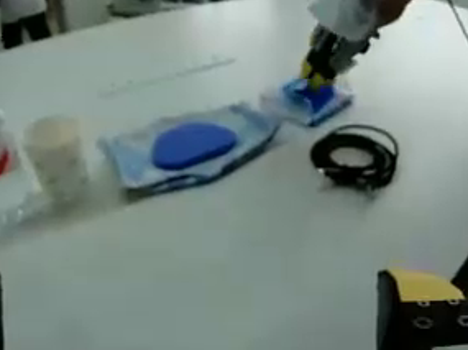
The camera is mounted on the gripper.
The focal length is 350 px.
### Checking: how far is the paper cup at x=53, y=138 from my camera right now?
Approximately 33.9 cm.

